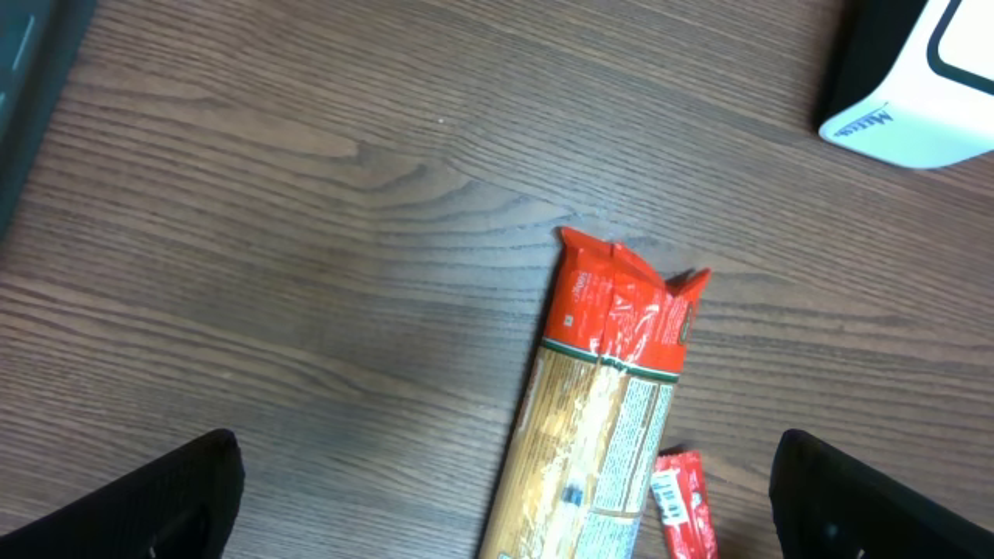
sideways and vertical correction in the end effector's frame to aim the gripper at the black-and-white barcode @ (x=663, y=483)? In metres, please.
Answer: It's 0.103 m right and 0.177 m down in the gripper's frame.
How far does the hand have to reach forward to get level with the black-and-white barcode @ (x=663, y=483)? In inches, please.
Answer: Something like 6.0 in.
